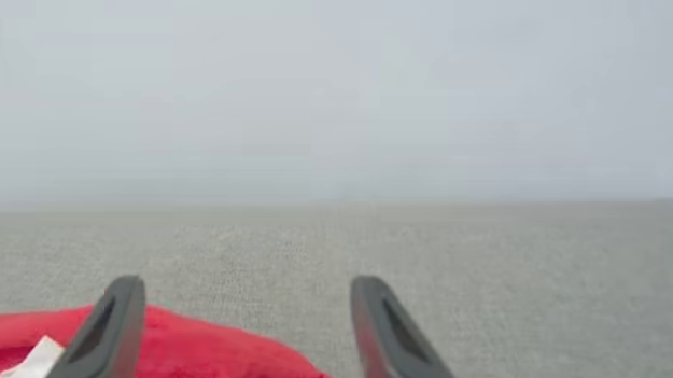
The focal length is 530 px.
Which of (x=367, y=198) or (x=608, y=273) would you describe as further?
(x=367, y=198)

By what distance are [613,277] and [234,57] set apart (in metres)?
0.35

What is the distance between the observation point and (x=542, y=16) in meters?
0.48

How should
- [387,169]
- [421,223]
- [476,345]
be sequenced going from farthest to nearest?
[387,169], [421,223], [476,345]

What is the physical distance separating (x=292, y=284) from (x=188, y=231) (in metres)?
0.10

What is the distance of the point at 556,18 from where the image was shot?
1.583 feet

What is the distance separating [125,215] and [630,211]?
34.5 cm

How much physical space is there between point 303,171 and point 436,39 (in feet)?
0.56

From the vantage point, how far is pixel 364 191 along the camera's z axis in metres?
0.56

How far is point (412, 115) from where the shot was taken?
521 millimetres

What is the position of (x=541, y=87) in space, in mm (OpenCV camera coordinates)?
(175, -86, 510)

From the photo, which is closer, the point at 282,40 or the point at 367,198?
the point at 282,40

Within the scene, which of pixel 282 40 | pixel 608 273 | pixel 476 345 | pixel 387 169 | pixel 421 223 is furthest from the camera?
pixel 387 169

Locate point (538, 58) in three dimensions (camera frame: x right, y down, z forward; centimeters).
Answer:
(16.8, -10.8, 49.8)

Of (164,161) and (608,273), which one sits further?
(164,161)

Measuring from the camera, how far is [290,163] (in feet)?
1.78

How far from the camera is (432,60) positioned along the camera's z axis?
19.55 inches

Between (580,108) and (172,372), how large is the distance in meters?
0.47

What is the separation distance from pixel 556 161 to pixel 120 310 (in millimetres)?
519

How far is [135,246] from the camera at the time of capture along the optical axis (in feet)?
1.08

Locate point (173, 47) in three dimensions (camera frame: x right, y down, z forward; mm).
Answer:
(-150, -131, 485)

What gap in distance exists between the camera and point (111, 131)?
1.717 ft

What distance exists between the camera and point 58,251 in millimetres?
322
